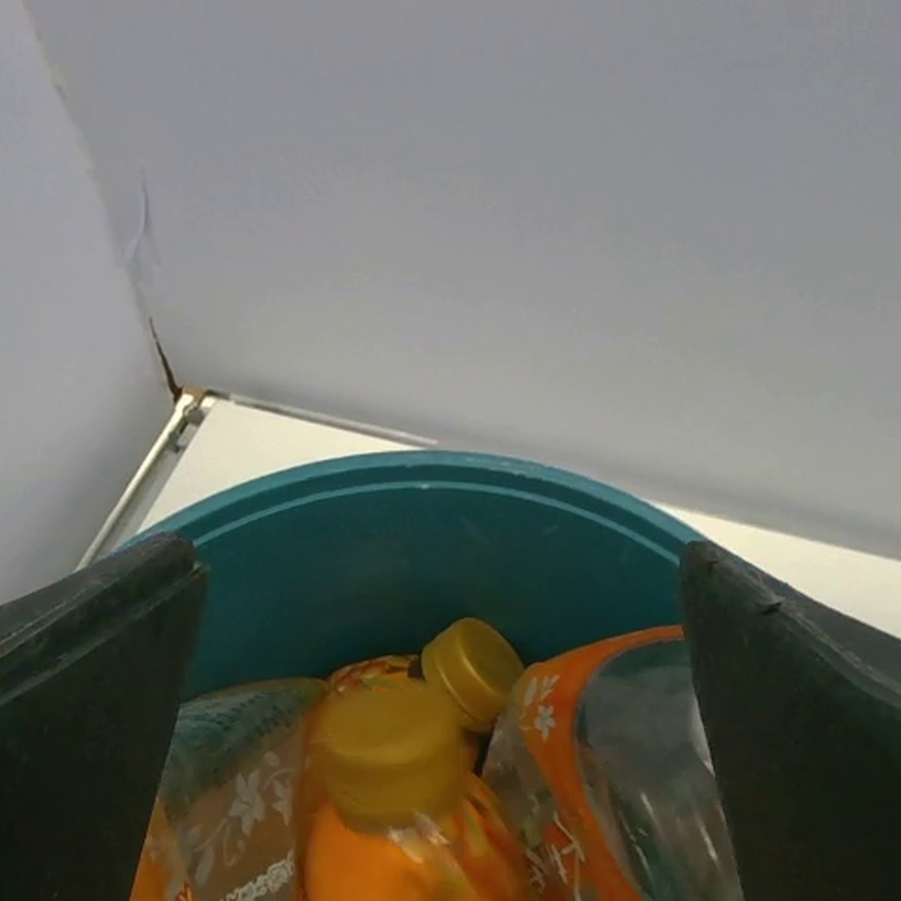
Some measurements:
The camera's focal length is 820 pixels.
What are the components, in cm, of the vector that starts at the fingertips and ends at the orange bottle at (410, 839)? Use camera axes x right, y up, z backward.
(-0.9, -8.5, -6.8)
